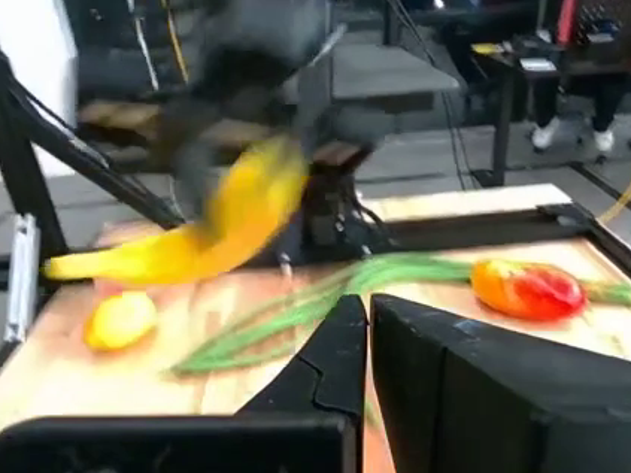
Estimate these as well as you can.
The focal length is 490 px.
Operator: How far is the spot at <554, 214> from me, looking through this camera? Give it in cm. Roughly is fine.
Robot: 69 centimeters
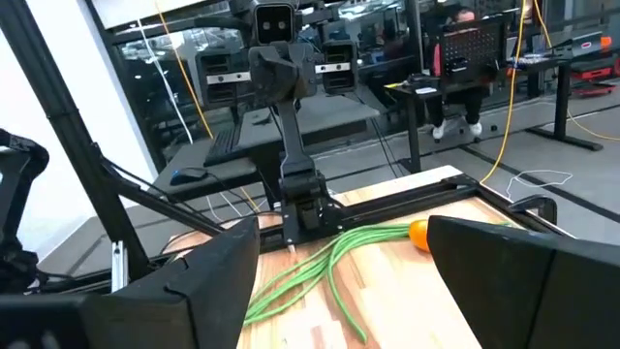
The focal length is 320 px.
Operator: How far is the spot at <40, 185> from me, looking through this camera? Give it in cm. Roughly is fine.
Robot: 252 centimeters
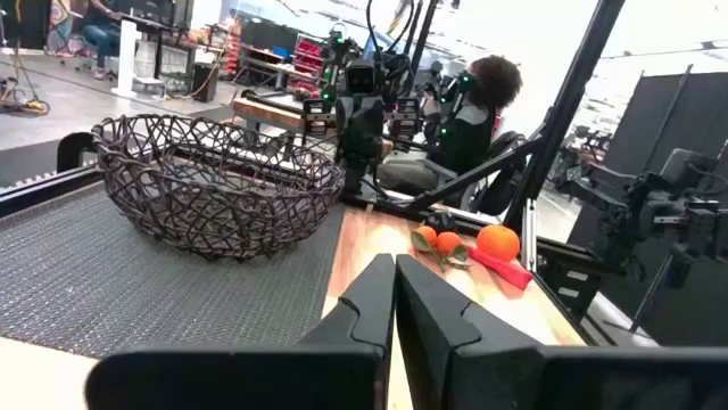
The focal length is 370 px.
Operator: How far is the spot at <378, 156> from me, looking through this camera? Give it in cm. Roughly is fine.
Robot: 75 centimeters
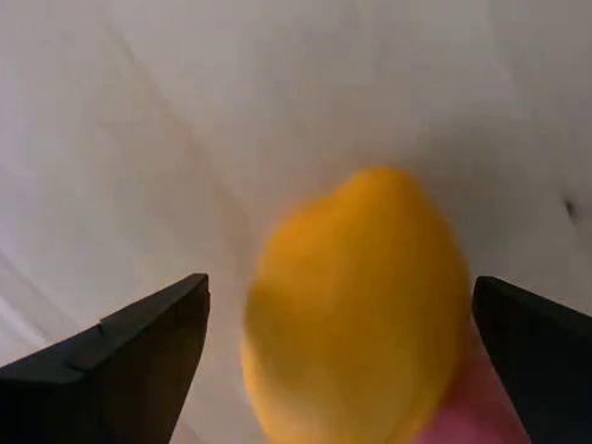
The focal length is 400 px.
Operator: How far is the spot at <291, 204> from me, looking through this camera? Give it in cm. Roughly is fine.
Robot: 13 centimeters
